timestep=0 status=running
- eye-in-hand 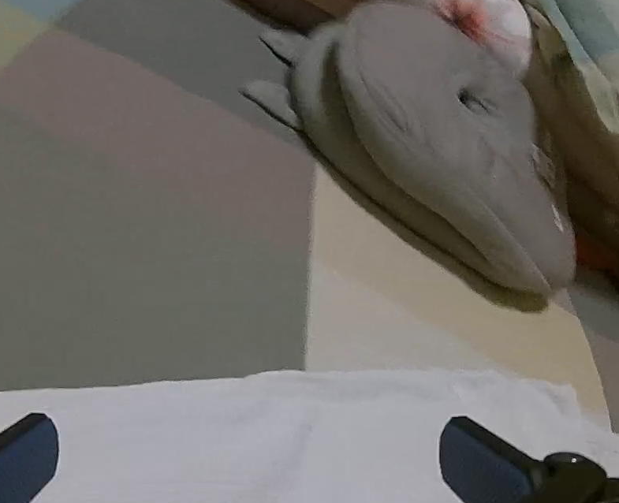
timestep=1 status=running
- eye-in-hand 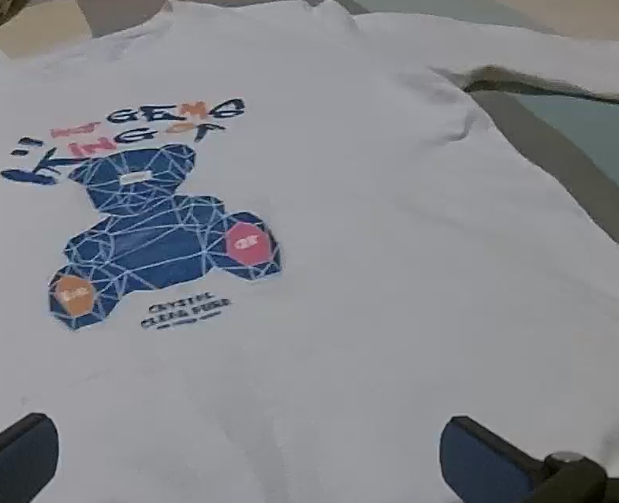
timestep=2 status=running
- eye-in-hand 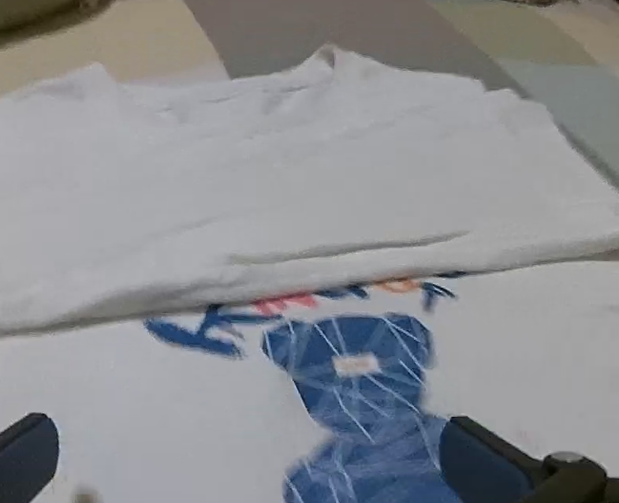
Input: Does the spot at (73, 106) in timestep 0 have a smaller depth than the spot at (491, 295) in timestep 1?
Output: no
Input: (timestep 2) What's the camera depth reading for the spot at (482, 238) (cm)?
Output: 28.0 cm
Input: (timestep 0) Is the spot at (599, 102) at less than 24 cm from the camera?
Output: no
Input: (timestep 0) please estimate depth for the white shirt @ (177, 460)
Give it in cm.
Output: 21.5 cm
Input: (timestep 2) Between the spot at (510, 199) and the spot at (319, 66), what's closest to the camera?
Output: the spot at (510, 199)
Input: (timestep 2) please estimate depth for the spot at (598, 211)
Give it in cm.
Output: 31.2 cm
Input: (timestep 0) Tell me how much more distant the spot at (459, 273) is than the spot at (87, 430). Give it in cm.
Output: 28.2 cm
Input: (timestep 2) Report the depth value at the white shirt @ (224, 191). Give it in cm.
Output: 27.0 cm
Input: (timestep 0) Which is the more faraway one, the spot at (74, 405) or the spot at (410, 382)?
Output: the spot at (410, 382)
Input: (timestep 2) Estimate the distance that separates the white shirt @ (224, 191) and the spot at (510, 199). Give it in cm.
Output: 15.3 cm
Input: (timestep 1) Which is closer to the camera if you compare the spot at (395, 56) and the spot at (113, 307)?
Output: the spot at (113, 307)
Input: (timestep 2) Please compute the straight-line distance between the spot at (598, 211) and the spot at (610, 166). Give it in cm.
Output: 9.7 cm
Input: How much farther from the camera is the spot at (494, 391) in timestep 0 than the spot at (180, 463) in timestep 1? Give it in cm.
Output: 20.7 cm
